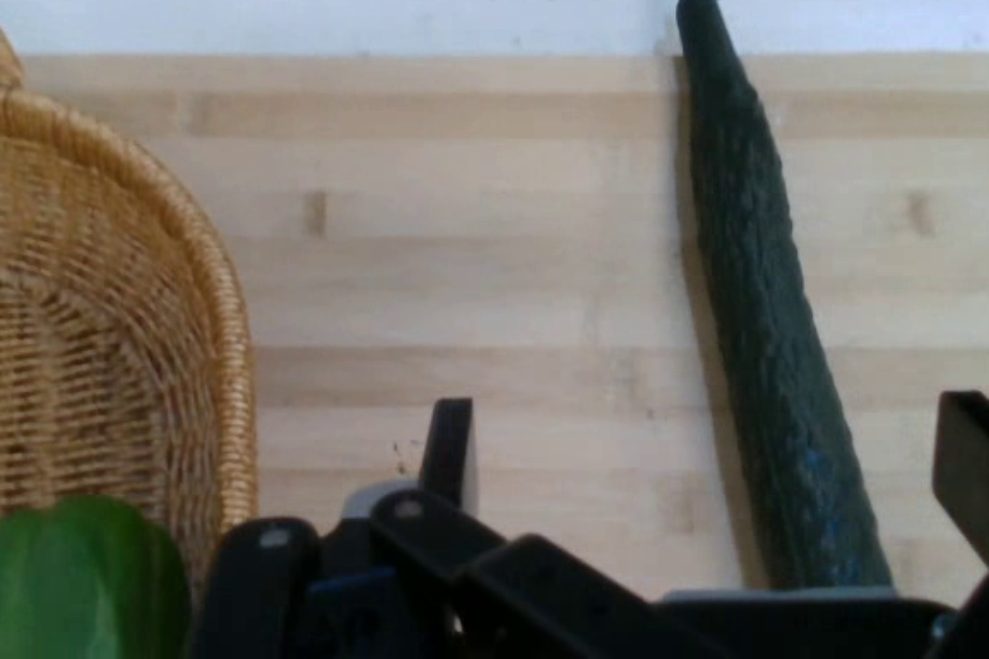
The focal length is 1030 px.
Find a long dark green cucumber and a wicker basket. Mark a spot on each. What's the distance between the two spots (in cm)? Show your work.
Long dark green cucumber: at (762, 317), depth ≈ 38.6 cm
Wicker basket: at (96, 334), depth ≈ 40.1 cm
Gap in the image plane ≈ 25.3 cm
Depth gap = 40.1 - 38.6 = 1.5 cm
Straight-line distance = √(gap in the image plane² + depth gap²) = √(25.3² + 1.5²) = 25.3 cm
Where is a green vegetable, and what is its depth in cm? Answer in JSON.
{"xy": [71, 581], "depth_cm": 30.2}
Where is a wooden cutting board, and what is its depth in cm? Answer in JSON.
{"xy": [473, 233], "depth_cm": 43.3}
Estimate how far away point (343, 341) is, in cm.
41.1
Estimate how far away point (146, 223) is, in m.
0.384
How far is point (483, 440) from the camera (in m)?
0.392
